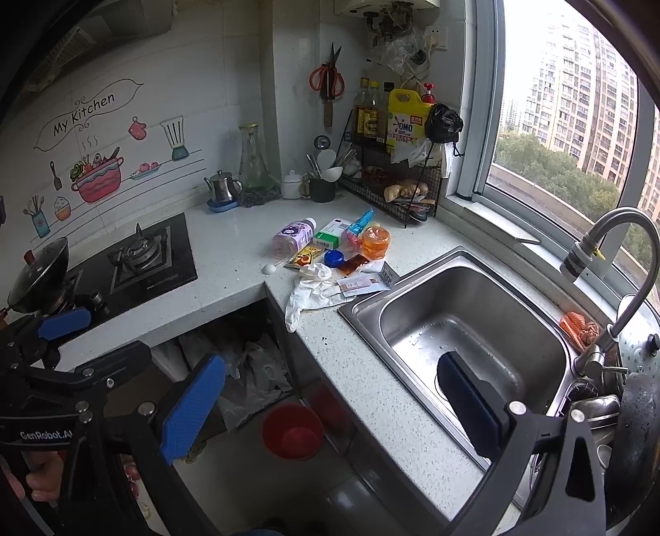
**Estimate the camera's range to the spot at <243, 314>. Tell me briefly.**
Somewhere near 33.1 inches.

**Which one's nearer, the spot at <317, 151> or the spot at <169, 275>? Answer in a sentence.**
That's the spot at <169, 275>.

**Farther one, the spot at <343, 328> or the spot at <380, 408>? Answer in a sentence.**
The spot at <343, 328> lies farther out.

